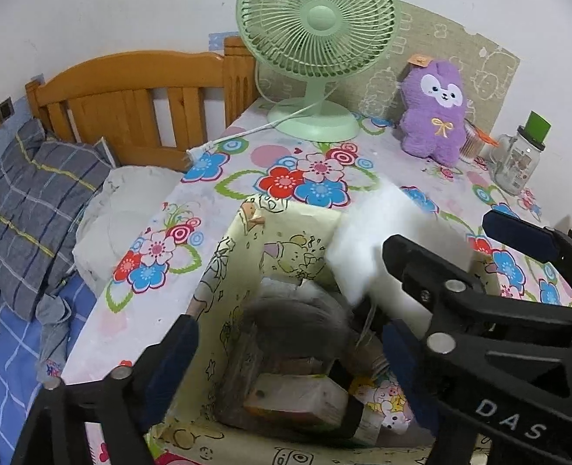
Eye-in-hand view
The camera's distance to pixel x=179, y=307 comes out to 222mm.
The photo places pixel x=150, y=152 at a depth of 726mm.
Between pixel x=221, y=383 and pixel x=490, y=165, the one lying at greater depth is pixel x=490, y=165.
Of the pair pixel x=160, y=188 and pixel x=296, y=54, the one farther out is pixel x=160, y=188.
The distance of pixel x=179, y=307 from pixel x=221, y=383 is about 92mm.
